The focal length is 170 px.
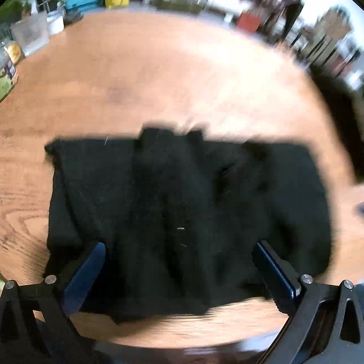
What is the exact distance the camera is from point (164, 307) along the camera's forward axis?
0.417 ft

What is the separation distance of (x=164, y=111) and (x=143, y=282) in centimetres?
19.1

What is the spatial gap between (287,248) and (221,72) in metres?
0.29

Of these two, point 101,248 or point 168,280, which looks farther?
point 168,280

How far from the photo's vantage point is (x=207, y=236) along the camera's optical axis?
15.5cm

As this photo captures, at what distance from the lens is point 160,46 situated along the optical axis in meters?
0.25

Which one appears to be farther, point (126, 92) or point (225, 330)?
point (126, 92)

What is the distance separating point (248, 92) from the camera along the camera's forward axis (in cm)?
25.3

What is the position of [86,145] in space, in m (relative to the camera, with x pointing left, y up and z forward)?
(0.103, 0.041, 0.164)

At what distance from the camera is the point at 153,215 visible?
0.16 meters

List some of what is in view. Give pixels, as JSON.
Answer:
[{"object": "black garment", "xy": [181, 213]}]

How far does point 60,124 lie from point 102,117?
0.188ft

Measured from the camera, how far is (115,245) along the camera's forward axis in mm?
141

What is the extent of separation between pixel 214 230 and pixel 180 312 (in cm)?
8.9

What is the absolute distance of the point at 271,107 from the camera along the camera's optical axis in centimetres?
25.4

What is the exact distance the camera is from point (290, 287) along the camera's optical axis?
5.8 cm

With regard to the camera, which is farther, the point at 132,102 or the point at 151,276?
the point at 132,102

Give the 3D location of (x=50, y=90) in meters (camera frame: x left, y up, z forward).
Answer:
(0.202, 0.145, 0.180)
